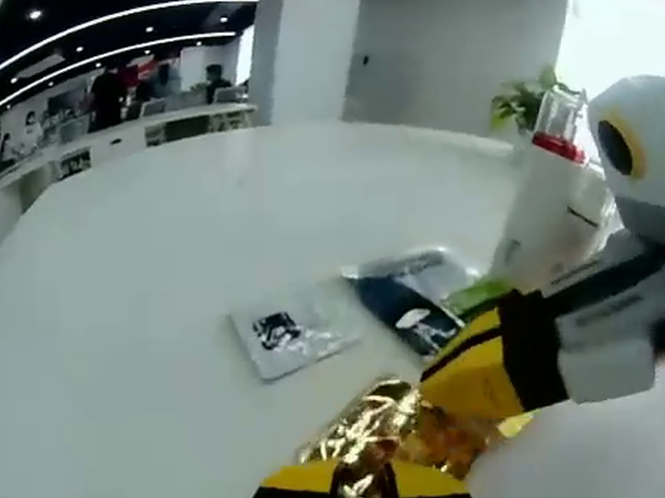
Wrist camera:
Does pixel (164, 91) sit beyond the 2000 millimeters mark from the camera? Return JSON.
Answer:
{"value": true}
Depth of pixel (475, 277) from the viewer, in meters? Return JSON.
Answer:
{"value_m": 0.234}
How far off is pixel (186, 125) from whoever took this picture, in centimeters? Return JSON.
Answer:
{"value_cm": 268.7}
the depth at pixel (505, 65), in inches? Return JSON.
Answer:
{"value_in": 73.2}
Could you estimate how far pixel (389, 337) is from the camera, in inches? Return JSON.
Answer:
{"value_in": 6.9}
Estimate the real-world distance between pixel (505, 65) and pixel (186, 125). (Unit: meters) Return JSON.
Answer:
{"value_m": 2.783}
